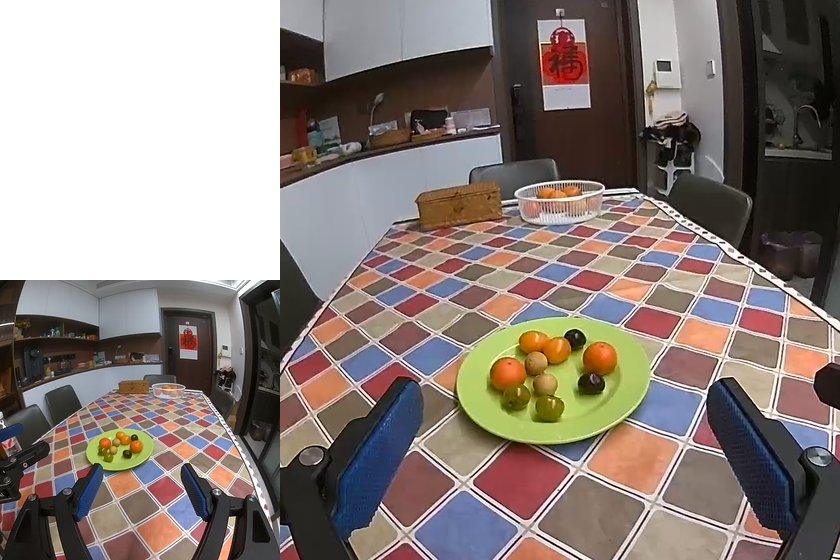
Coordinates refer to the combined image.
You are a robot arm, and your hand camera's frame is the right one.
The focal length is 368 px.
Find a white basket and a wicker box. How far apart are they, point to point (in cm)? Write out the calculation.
White basket: pixel (560, 202), depth ~ 92.3 cm
Wicker box: pixel (459, 205), depth ~ 102.5 cm
Gap across the image ~ 29.7 cm
Depth gap = 102.5 - 92.3 = 10.2 cm
Total distance = sqrt(gap across the image**2 + depth gap**2) = sqrt(29.7**2 + 10.2**2) = 31.4 cm
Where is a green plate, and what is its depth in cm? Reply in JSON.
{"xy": [617, 413], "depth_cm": 33.8}
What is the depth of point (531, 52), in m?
2.134
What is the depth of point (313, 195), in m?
1.332
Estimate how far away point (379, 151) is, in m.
1.811
